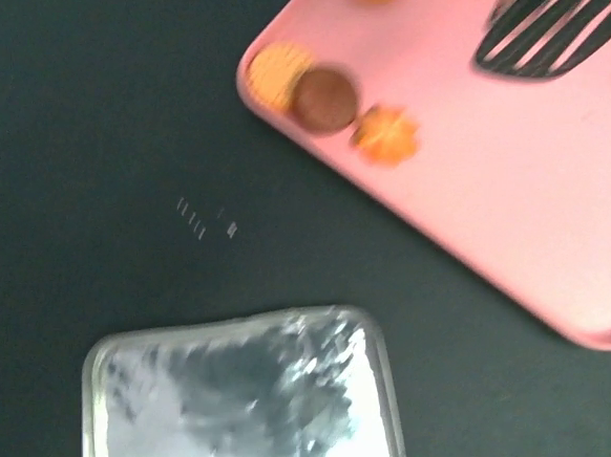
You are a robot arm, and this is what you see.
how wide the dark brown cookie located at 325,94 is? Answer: Just about 4.3 centimeters.
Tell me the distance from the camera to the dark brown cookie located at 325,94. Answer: It's about 29.3 centimeters away.
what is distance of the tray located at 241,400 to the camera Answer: Looks like 28.0 centimeters.
